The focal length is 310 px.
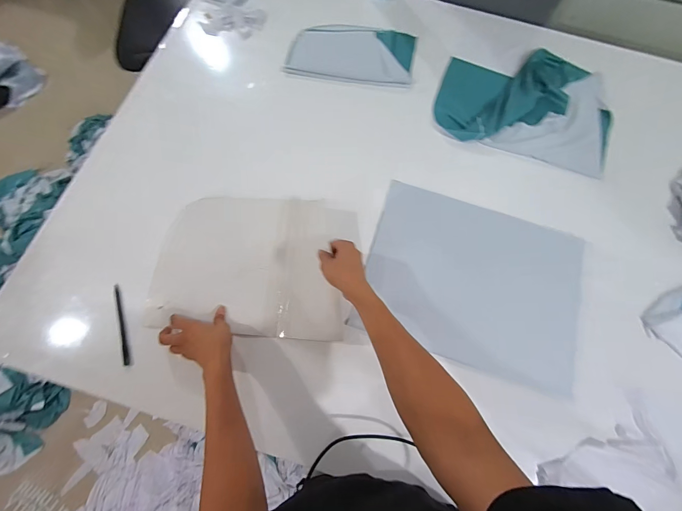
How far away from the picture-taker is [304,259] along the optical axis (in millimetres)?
641

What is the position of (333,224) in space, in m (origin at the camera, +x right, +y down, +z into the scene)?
(-0.015, -0.067, 0.669)

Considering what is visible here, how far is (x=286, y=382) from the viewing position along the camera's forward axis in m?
0.582

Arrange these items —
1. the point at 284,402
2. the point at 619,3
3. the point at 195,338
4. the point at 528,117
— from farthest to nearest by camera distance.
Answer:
1. the point at 619,3
2. the point at 528,117
3. the point at 284,402
4. the point at 195,338

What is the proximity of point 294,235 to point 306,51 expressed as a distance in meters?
0.540

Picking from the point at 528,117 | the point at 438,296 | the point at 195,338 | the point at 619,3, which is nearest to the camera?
the point at 195,338

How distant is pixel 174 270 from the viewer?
2.061ft

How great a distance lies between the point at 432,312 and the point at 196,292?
0.483 meters

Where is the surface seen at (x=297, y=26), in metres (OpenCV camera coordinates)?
(-0.122, -0.639, 0.869)

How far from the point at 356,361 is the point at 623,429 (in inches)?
20.29

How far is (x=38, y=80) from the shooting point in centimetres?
190.5

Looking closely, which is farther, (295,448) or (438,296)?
(438,296)

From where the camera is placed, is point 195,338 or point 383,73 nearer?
point 195,338

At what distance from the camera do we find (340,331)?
57.0 centimetres

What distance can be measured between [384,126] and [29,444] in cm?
183.8

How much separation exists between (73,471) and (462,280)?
5.368 ft

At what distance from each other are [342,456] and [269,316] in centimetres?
28.2

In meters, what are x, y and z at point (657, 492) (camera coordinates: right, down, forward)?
(0.561, 0.421, 0.551)

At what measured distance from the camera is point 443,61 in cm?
83.6

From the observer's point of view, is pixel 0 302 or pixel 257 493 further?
pixel 0 302

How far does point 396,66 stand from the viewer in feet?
2.681

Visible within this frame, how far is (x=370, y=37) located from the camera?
842 millimetres

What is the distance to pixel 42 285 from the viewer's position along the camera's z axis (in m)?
0.634
